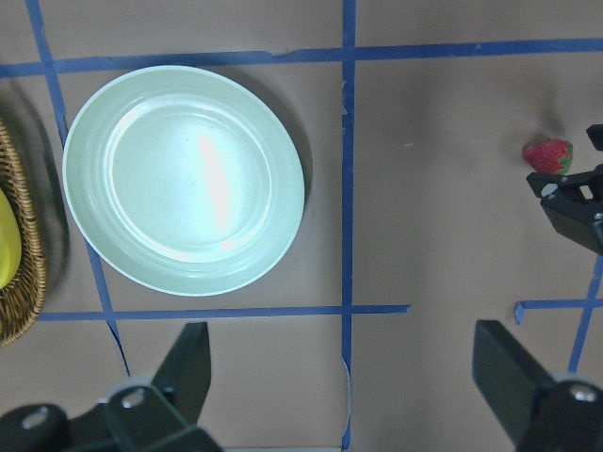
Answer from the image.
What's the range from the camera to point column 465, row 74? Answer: 34.6cm or so.
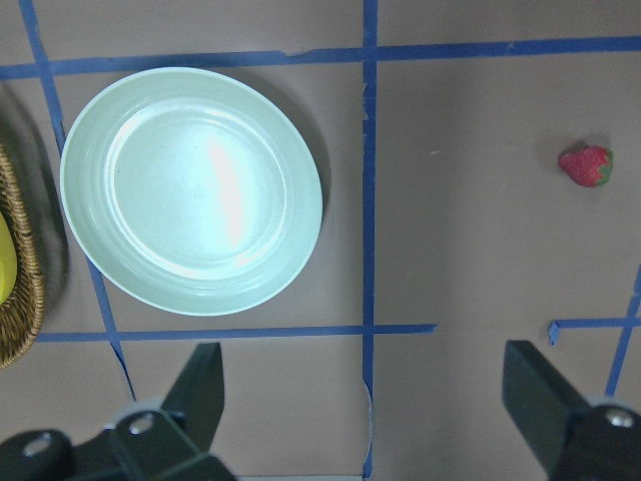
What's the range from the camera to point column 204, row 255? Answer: 39.2cm or so.
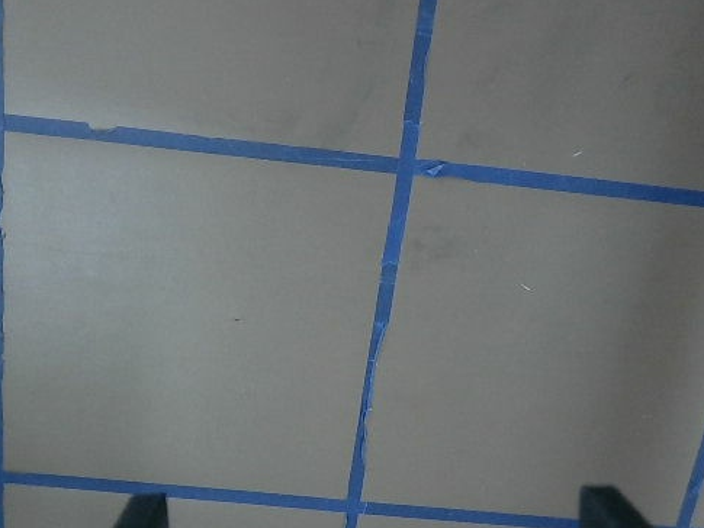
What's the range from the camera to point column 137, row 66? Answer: 38.1cm or so.
